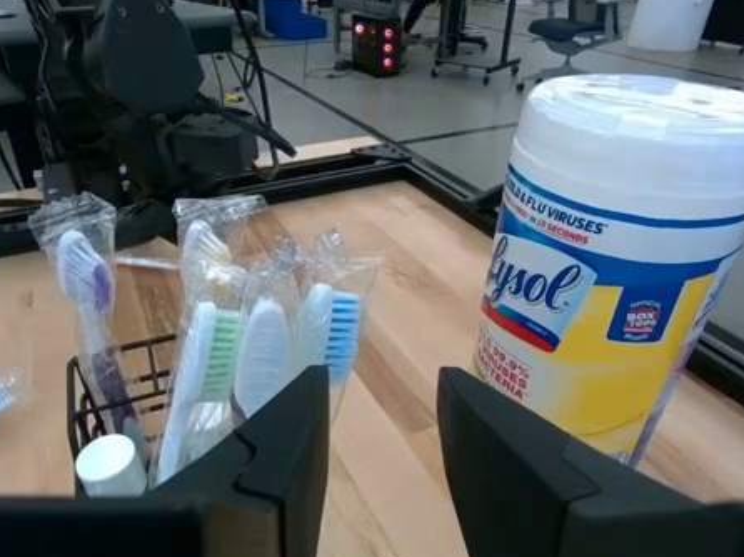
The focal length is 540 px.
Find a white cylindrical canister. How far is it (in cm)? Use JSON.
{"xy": [649, 152], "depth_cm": 20.1}
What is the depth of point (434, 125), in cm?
376.0
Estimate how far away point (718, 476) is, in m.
0.33
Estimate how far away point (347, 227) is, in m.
0.60
